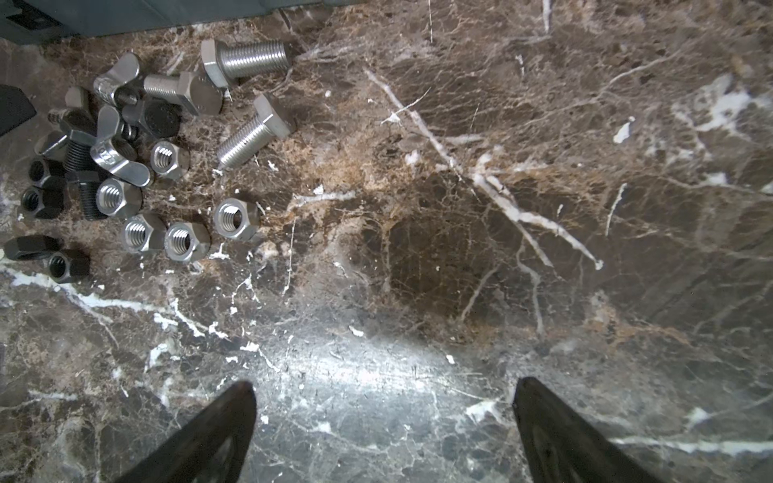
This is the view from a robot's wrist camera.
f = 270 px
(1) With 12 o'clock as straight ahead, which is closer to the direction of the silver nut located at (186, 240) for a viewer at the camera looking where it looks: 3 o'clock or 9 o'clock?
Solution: 9 o'clock.
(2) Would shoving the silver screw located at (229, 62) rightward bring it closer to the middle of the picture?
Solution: Yes.
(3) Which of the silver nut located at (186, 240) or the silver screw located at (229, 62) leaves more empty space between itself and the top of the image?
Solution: The silver nut.
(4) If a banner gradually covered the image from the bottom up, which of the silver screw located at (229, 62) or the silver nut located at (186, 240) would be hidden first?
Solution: The silver nut.
